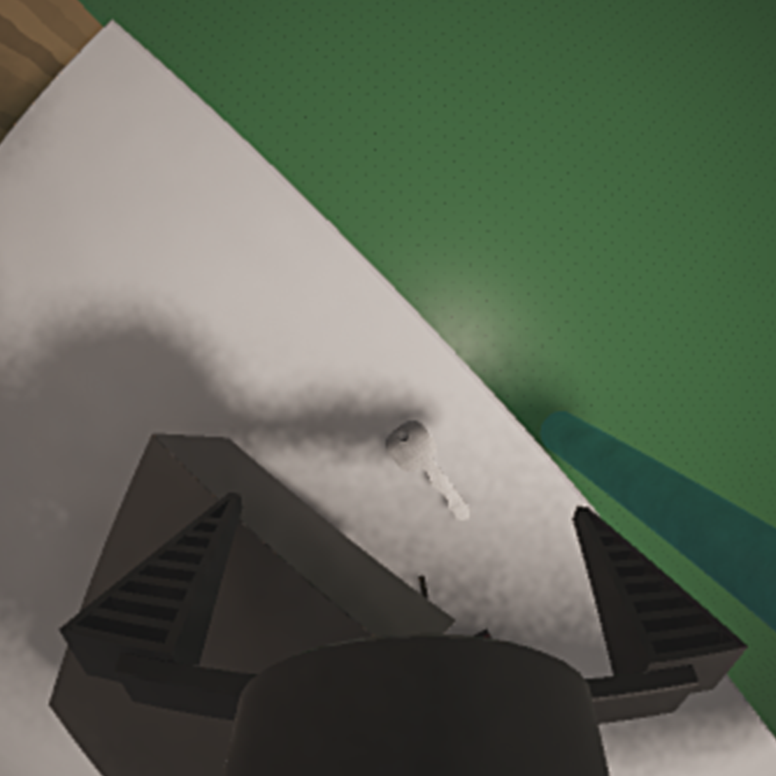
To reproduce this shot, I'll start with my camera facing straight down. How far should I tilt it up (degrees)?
10
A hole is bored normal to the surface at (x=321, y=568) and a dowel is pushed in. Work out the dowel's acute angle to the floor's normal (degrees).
90
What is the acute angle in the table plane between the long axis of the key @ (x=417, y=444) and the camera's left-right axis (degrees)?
53
